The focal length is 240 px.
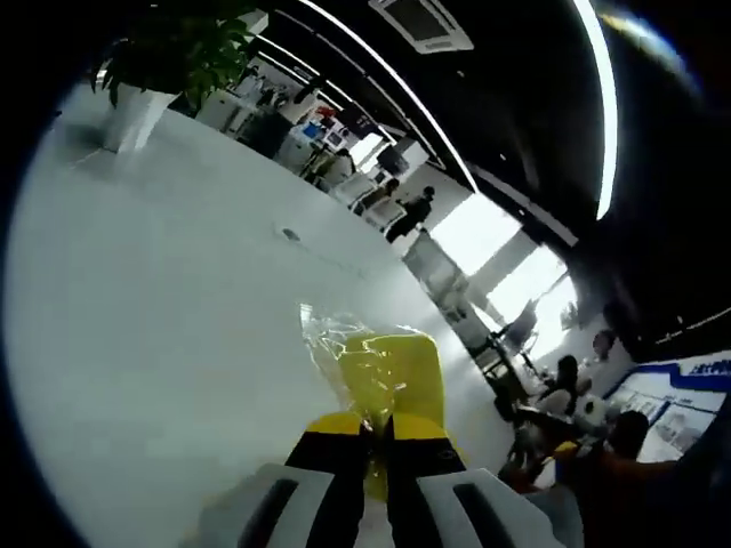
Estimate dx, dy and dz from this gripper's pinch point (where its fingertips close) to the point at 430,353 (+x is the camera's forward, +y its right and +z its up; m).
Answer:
(0.006, 0.031, 0.019)

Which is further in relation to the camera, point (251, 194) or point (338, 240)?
point (338, 240)

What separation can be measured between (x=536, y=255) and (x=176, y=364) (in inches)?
204.40

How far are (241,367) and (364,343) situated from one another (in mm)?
159

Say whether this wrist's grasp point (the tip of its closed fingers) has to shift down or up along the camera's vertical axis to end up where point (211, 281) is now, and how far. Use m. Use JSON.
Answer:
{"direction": "up", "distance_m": 0.069}

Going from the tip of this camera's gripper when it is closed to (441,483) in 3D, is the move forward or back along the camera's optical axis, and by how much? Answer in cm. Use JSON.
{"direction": "back", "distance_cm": 7.4}

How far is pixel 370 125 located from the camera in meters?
2.685

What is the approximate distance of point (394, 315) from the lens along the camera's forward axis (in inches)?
22.58

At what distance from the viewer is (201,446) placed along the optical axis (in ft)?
0.383

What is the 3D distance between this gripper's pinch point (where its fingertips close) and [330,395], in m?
0.159

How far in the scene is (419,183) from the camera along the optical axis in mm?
5899

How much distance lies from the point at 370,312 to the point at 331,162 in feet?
8.650

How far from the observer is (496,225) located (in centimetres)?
464.0

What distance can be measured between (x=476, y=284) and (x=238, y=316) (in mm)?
4907

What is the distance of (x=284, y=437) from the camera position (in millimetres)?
180

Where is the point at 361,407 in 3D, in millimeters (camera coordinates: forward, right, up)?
(104, -8, -51)

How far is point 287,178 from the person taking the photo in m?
0.729

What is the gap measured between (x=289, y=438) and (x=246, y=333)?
4.65 inches

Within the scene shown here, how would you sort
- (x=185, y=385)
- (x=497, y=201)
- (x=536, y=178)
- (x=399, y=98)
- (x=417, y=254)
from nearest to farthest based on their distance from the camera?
(x=185, y=385) → (x=417, y=254) → (x=536, y=178) → (x=399, y=98) → (x=497, y=201)

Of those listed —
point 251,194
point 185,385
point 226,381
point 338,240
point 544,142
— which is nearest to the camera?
point 185,385

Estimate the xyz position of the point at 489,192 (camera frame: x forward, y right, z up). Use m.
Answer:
(4.768, 2.562, 2.411)

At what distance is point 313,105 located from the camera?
1.905m

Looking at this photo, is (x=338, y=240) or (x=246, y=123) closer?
(x=338, y=240)

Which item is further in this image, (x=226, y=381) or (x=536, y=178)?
(x=536, y=178)

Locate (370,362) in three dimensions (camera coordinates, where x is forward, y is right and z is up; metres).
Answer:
(0.109, -0.003, -0.030)

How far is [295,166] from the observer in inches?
102.64

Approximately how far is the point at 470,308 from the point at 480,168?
3570 millimetres
